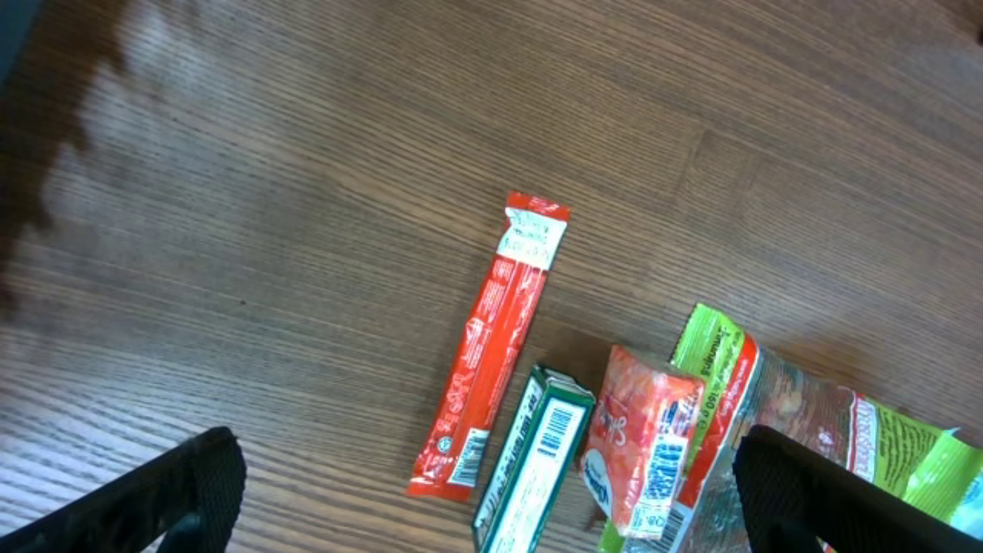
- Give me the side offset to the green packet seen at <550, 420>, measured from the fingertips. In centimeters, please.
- Right: 2.7 centimeters.
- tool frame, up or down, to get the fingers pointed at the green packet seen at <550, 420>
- Down.
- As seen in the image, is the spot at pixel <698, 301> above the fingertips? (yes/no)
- Yes.
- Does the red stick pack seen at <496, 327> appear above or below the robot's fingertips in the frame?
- Above.
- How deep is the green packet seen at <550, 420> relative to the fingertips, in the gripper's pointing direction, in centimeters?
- 10.1 centimeters.
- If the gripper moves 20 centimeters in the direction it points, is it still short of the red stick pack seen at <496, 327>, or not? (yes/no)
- No.
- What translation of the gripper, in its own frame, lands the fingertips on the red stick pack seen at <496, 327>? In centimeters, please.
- Right: 0.3 centimeters, down: 5.4 centimeters, forward: 13.2 centimeters.
